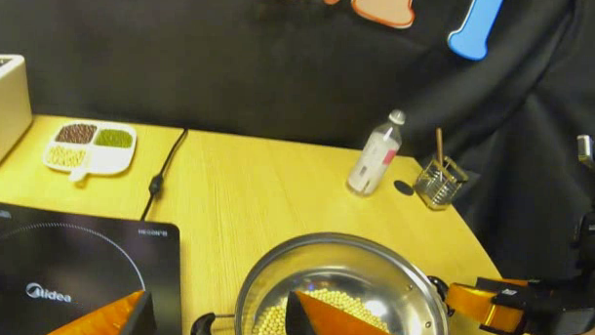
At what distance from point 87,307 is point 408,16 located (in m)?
0.699

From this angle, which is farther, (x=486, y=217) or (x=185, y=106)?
(x=486, y=217)

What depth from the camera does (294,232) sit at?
1.501ft

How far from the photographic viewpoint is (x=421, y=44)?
0.573 meters

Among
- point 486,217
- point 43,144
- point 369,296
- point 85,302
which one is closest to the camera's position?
point 85,302

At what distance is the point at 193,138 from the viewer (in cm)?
57.5

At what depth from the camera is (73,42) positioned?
0.404 meters

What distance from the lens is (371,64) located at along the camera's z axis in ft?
1.922

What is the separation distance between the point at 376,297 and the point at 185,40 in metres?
0.530

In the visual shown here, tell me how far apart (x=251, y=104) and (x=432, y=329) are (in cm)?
52.5

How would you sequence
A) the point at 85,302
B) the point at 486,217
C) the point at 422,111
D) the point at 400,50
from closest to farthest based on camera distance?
the point at 85,302, the point at 400,50, the point at 422,111, the point at 486,217

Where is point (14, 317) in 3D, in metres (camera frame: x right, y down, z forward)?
(-0.231, 0.155, 0.153)

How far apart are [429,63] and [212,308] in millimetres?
653

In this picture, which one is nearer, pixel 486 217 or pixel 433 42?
pixel 433 42

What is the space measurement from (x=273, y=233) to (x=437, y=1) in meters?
0.592

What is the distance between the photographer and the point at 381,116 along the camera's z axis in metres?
0.684

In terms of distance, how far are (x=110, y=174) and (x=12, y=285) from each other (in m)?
0.268

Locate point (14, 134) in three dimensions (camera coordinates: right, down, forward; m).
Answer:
(-0.467, -0.065, 0.359)

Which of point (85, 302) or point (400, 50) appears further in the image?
point (400, 50)

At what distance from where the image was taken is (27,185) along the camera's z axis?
0.326 m

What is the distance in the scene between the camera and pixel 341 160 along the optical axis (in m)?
0.684

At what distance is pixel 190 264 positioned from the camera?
0.349m

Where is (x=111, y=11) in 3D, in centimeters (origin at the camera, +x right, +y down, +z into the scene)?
(-29.2, -30.3, 39.1)
